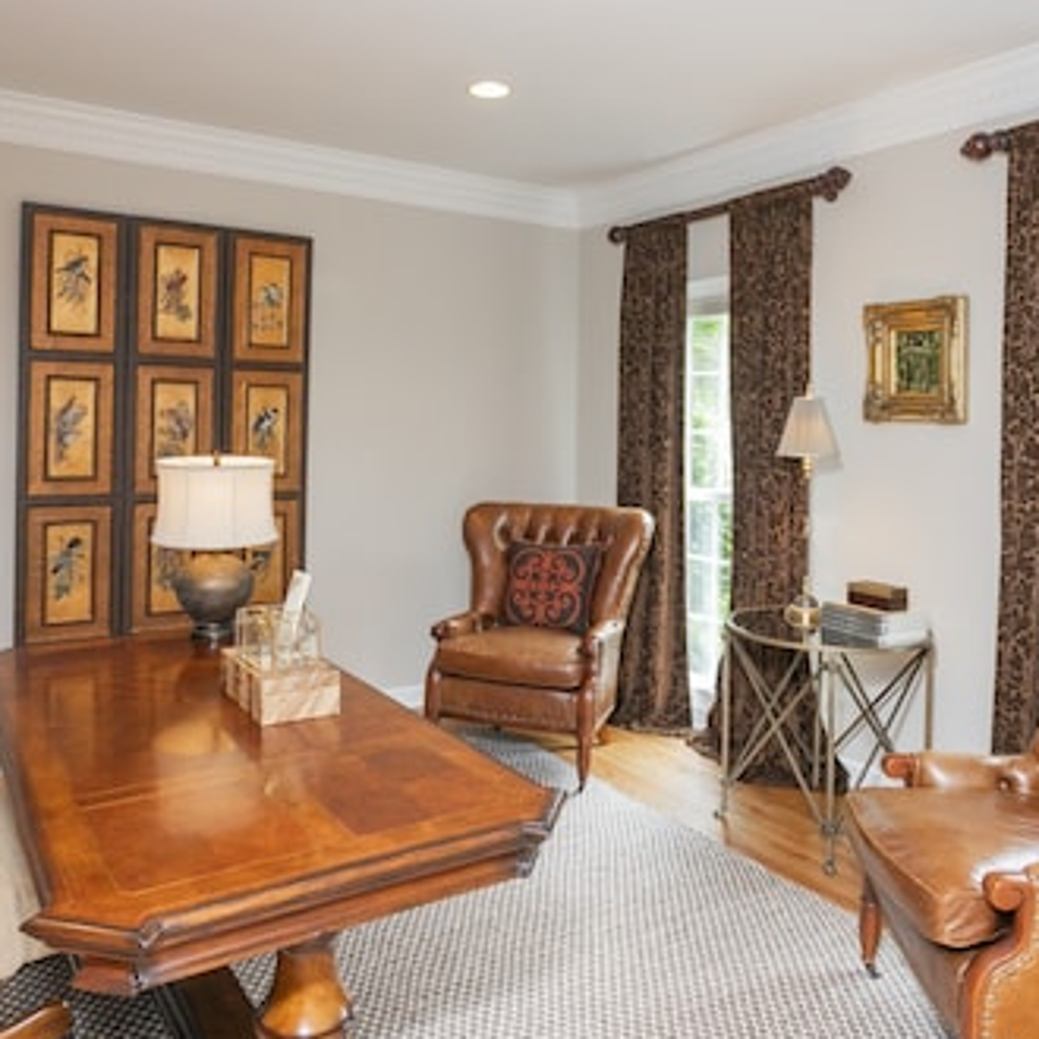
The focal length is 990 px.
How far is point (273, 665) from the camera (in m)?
2.27
